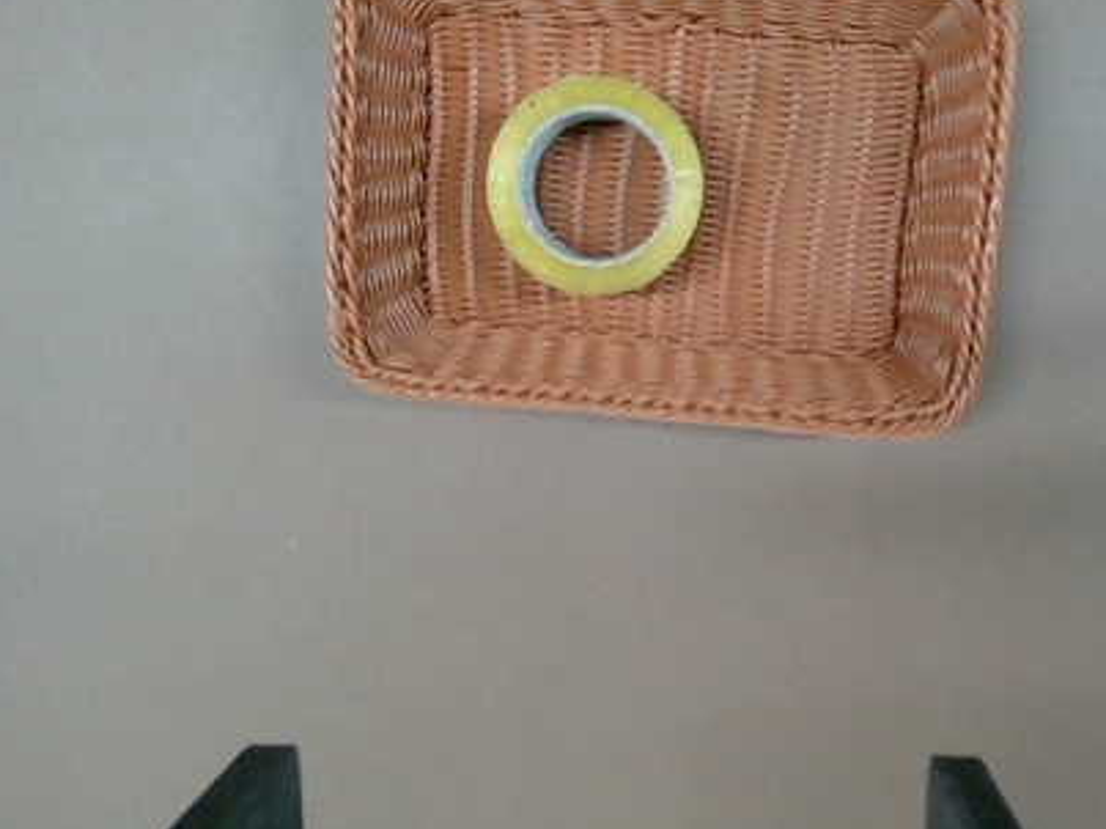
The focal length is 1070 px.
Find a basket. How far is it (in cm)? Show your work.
Location: (388, 155)
Edges: (330, 146), (1003, 203)
Span in pixels = √((1003 - 330)² + (203 - 146)²) = 675 px
Real span ≈ 34.9 cm
Distance = focal length · real span / span in pixels = 1070 · 34.9 / 675 = 55.3 cm
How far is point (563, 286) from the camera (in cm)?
57.3
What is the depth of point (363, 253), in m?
0.569
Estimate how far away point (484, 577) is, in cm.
64.7
